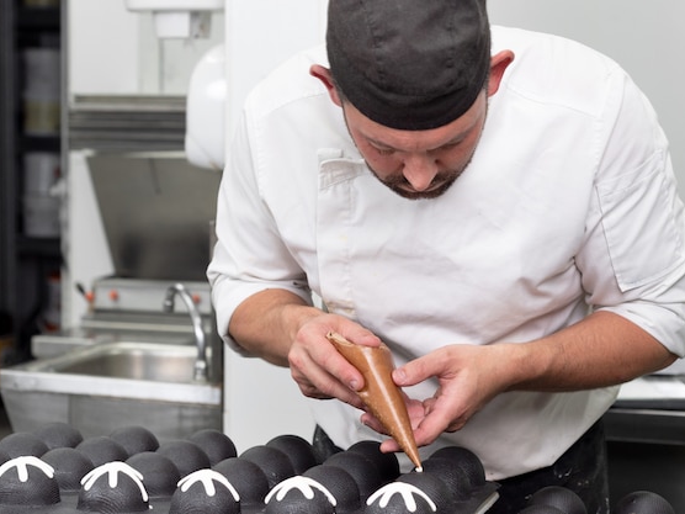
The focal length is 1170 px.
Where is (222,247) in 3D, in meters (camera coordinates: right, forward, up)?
(-0.20, 1.94, 0.02)

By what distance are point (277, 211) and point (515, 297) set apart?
39 cm

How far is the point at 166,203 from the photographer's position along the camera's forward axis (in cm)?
433

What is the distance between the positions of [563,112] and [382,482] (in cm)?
59

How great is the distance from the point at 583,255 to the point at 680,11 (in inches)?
77.7

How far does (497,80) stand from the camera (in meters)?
1.58

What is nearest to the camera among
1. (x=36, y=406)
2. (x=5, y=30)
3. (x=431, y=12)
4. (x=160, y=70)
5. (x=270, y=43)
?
(x=431, y=12)

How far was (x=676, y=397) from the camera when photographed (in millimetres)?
2471

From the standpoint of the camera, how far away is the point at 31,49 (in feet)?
19.4

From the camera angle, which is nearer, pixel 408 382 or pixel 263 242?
pixel 408 382

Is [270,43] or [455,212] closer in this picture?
[455,212]

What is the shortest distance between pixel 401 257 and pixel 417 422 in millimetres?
313

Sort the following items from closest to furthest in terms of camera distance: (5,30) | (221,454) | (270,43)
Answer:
1. (221,454)
2. (270,43)
3. (5,30)

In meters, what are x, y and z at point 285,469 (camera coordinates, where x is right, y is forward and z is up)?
(-0.08, 1.59, -0.29)

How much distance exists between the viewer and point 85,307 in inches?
187

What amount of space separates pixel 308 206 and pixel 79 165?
3.07 m

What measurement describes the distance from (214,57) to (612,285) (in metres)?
1.36

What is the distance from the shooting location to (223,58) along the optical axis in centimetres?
279

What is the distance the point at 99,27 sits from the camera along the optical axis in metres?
4.69

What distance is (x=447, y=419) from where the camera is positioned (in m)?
1.49

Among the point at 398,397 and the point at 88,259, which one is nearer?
the point at 398,397

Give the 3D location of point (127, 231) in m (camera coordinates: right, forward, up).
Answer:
(-0.81, 4.41, 0.10)

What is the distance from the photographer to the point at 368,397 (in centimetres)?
149
